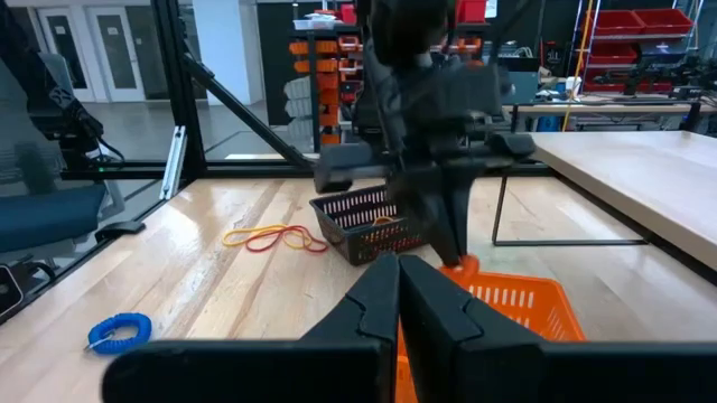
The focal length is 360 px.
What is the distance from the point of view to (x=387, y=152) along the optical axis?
0.27 meters

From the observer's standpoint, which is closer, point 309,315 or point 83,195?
point 309,315

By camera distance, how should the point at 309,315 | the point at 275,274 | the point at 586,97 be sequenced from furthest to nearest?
the point at 586,97 > the point at 275,274 > the point at 309,315

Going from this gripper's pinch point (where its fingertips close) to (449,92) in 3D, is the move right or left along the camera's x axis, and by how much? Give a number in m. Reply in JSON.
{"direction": "right", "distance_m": 0.048}

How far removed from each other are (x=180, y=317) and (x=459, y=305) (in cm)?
34.9

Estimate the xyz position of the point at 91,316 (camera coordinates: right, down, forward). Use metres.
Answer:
(-0.264, 0.111, 0.351)

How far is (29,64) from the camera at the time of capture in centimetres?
60.8

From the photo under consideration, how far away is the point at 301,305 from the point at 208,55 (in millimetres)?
4227

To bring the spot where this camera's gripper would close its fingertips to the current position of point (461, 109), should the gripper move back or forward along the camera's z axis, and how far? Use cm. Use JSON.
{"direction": "forward", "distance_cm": 12.8}

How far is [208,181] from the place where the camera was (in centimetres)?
71.5

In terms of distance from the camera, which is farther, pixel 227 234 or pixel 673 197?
pixel 227 234

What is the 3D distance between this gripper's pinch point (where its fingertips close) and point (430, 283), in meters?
0.03

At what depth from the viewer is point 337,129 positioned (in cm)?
261.1

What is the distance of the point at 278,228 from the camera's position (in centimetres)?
52.5

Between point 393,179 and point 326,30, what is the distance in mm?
2369

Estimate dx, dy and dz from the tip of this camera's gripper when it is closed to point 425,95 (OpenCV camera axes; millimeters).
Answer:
(34, -92, 138)

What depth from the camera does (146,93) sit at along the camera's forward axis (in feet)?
12.58

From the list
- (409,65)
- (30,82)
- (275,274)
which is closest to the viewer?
(409,65)

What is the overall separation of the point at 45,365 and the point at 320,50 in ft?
7.98

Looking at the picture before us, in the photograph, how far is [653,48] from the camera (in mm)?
3311

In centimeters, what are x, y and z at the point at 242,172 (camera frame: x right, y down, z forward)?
(-23.9, -6.2, 73.3)

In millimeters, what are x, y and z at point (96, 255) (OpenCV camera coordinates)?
(-337, 67, 459)

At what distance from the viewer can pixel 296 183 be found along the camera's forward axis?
27.51 inches

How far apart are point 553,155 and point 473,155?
4.27 inches

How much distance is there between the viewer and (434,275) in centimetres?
8.3

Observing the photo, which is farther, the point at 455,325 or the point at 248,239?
the point at 248,239

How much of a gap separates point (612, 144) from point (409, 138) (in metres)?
0.23
